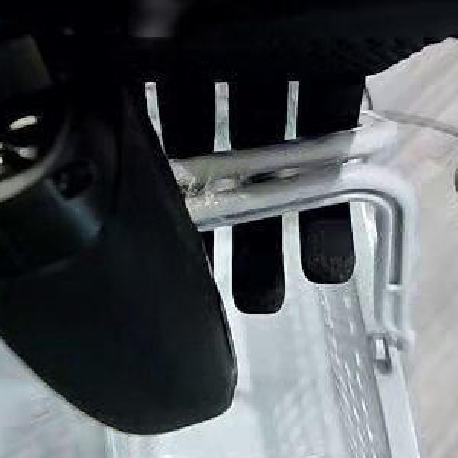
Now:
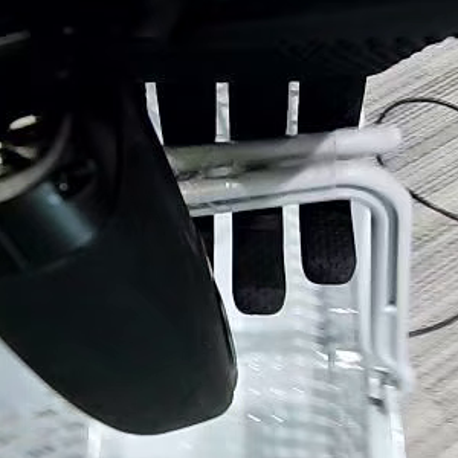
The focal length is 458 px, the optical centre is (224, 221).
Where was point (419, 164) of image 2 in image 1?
hidden
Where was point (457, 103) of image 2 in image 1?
hidden
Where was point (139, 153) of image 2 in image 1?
on the gripper
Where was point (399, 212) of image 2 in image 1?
on the gripper
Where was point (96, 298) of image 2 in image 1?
on the gripper
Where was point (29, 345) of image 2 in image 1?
on the gripper
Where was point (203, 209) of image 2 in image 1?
on the gripper
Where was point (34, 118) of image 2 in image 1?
on the gripper
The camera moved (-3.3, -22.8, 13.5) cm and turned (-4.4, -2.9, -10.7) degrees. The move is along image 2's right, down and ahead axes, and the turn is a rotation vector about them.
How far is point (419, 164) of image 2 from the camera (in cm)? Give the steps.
Match in image 1: hidden, so can't triangulate
Depth: about 71.2 cm
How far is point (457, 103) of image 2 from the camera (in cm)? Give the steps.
Match in image 1: hidden, so can't triangulate
Depth: about 75.4 cm
